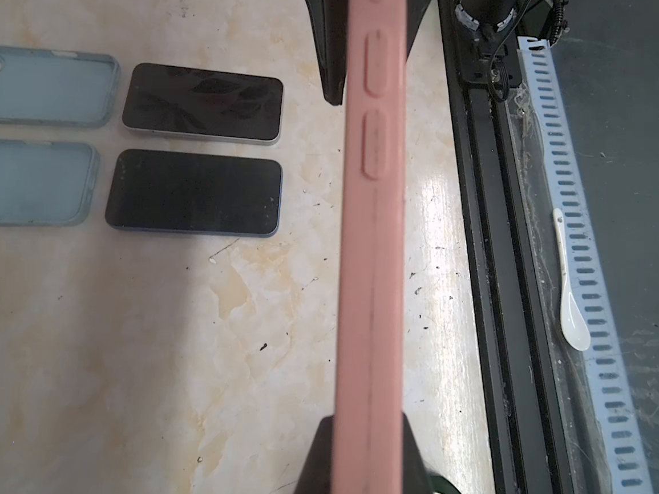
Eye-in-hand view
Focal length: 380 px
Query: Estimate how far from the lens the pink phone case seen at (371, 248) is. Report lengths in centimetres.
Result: 6.3
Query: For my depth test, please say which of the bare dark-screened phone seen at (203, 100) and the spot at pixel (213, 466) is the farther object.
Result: bare dark-screened phone seen at (203, 100)
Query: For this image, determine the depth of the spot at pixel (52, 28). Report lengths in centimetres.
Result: 40.5
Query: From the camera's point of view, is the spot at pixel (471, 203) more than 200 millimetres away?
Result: Yes
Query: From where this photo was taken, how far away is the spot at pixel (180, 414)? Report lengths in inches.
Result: 12.4
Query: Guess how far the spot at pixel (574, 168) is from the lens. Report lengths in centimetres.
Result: 38.6
